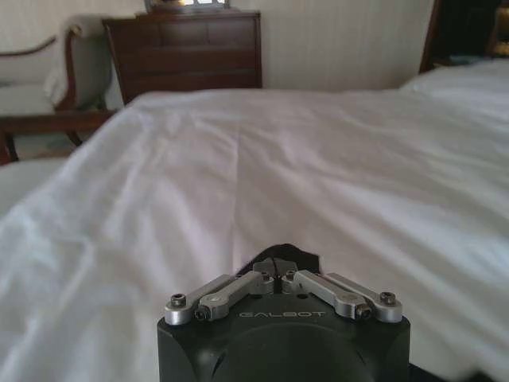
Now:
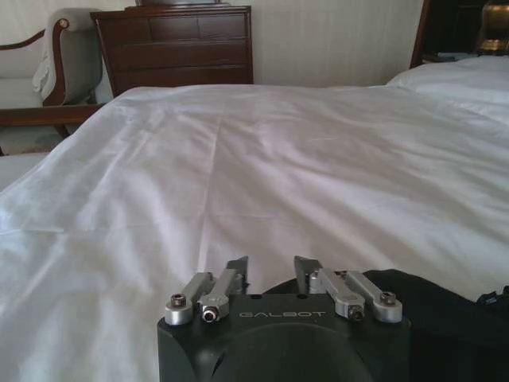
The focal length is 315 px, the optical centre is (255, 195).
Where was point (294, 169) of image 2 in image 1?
[319, 177]
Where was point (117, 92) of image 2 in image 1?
[128, 97]
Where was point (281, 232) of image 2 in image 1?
[313, 243]
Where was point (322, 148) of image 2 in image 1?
[345, 155]
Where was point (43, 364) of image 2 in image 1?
[84, 380]
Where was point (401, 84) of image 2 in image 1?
[416, 89]
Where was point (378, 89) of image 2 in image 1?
[394, 94]
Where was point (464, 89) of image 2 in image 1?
[483, 93]
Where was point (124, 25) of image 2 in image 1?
[134, 31]
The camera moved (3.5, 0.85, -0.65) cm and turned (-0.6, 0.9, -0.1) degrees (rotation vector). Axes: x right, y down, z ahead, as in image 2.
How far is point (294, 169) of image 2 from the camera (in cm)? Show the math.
In image 1: (319, 177)
Lens distortion: small
With the camera's turn undone = (319, 177) rotated by (0.6, -0.9, 0.1) degrees = (314, 174)
Disparity in x = 314 - 294 = 20 px
Pixels from centre = 314 - 255 = 59 px
Depth = (focal length · move right - pixels from centre · move ahead) / disparity = (315 · 3.5 - 59 · (-0.65)) / 20 = (1102.5 - (-38.35)) / 20 = 1140.85 / 20 = 57.0 cm
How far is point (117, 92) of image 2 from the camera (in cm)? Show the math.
In image 1: (128, 97)
Lens distortion: small
With the camera's turn undone = (128, 97) rotated by (0.6, -0.9, 0.1) degrees = (122, 92)
Disparity in x = 122 - 117 = 5 px, too small to triangulate
Depth ≈ 251.0 cm
